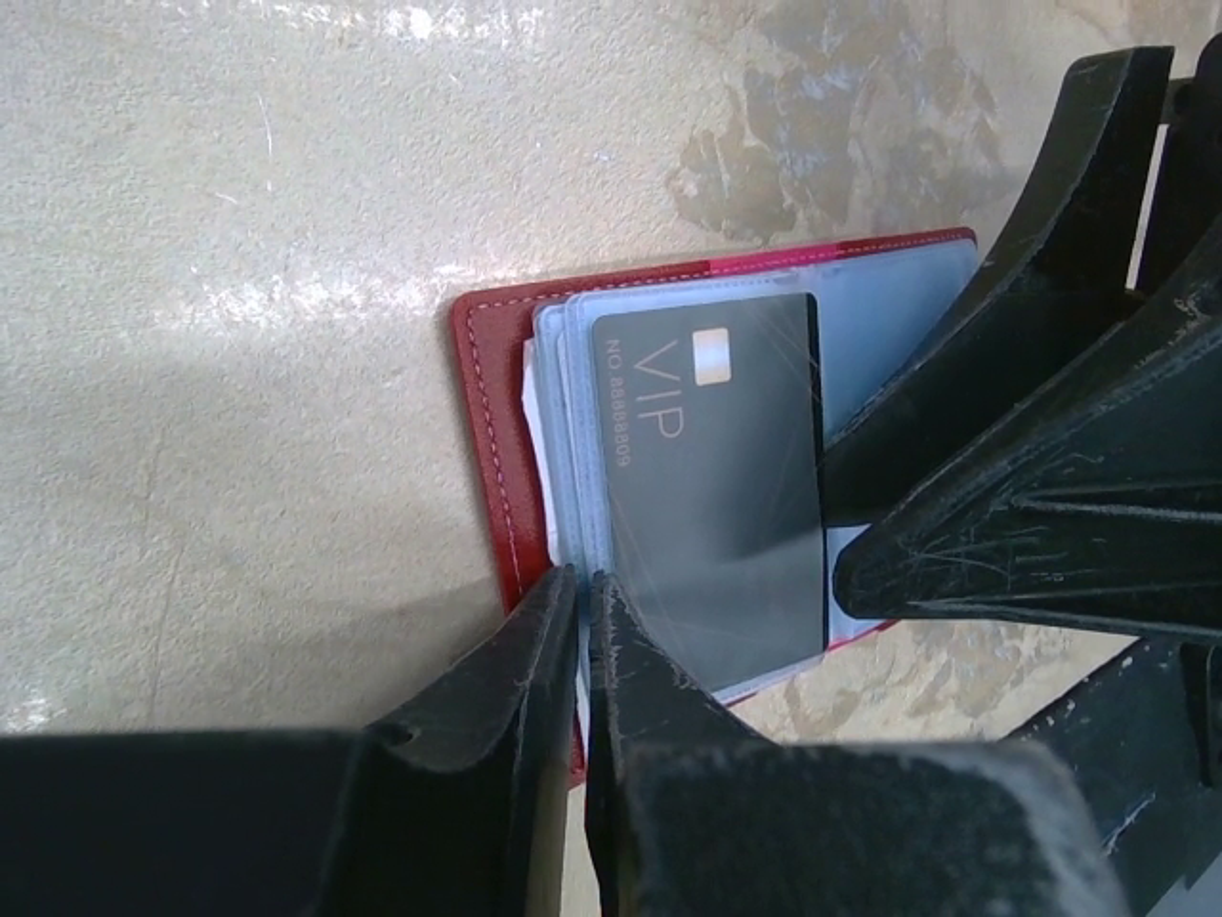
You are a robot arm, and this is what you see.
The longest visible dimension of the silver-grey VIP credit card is 8.5 centimeters.
